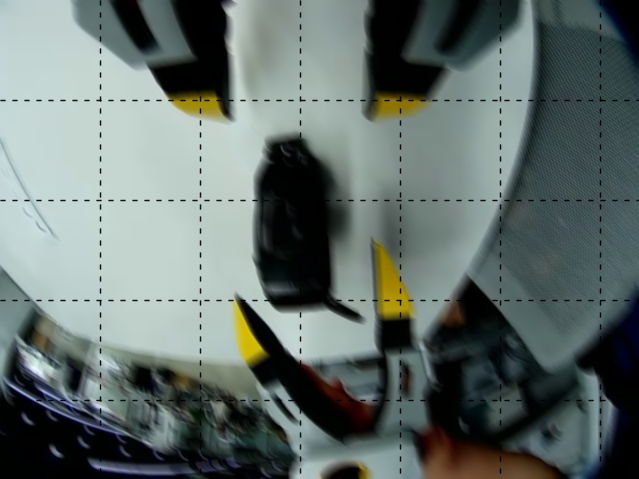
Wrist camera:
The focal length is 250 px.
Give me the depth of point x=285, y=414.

The image puts point x=285, y=414 at a depth of 125 millimeters.

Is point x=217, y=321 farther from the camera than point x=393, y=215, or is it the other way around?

Between point x=217, y=321 and point x=393, y=215, the one lying at greater depth is point x=217, y=321.

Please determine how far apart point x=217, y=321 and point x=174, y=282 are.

The real-world distance between point x=217, y=321 and point x=174, y=282 is approximately 104 millimeters.

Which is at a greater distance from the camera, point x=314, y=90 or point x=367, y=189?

As for point x=314, y=90 and point x=367, y=189, the farther away is point x=367, y=189.

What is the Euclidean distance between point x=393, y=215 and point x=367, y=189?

Between point x=393, y=215 and point x=367, y=189, the distance is 39 millimeters.

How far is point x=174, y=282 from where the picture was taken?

The image puts point x=174, y=282 at a depth of 265 millimeters.

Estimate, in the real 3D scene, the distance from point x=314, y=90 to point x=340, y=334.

The distance separating point x=314, y=90 and point x=340, y=334 is roughly 364 millimeters.

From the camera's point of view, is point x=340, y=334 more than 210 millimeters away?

yes

